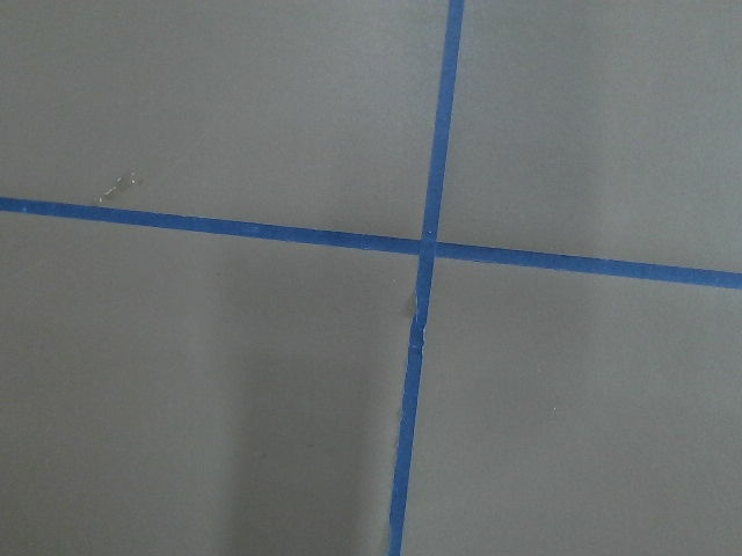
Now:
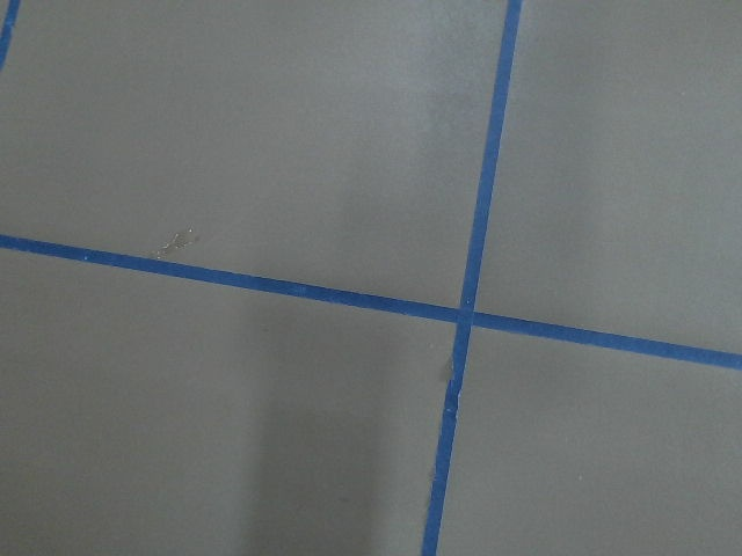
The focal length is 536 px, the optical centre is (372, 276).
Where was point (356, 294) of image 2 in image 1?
[312, 231]
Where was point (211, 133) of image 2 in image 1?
[149, 68]
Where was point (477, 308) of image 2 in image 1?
[439, 238]
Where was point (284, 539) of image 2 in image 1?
[249, 489]
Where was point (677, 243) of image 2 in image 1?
[650, 157]
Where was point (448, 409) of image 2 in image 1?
[413, 345]
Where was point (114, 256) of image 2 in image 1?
[54, 206]
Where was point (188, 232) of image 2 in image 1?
[131, 175]
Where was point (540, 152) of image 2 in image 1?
[501, 67]
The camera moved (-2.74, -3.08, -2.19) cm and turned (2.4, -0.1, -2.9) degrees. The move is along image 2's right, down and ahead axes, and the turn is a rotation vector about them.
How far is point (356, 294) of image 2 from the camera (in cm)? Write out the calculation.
Match in image 1: (312, 231)
Lens distortion: small
With the camera's turn undone = (312, 231) rotated by (-2.4, 0.1, 2.9) degrees = (315, 251)
Shift in y = 251 - 294 = -43 px
Pixels from centre = 251 - 276 = -25 px
Depth = (focal length * move down - pixels from centre * move ahead) / shift = (536 * (-3.08) - (-25) * (-2.19)) / (-43) = (-1650.88 - 54.75) / (-43) = -1705.63 / (-43) = 39.7 cm
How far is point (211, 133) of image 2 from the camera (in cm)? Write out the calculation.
Match in image 1: (149, 68)
Lens distortion: small
With the camera's turn undone = (149, 68) rotated by (-2.4, 0.1, 2.9) degrees = (164, 83)
Shift in y = 83 - 133 = -50 px
Pixels from centre = 83 - 276 = -193 px
Depth = (focal length * move down - pixels from centre * move ahead) / shift = (536 * (-3.08) - (-193) * (-2.19)) / (-50) = (-1650.88 - 422.67) / (-50) = -2073.55 / (-50) = 41.5 cm
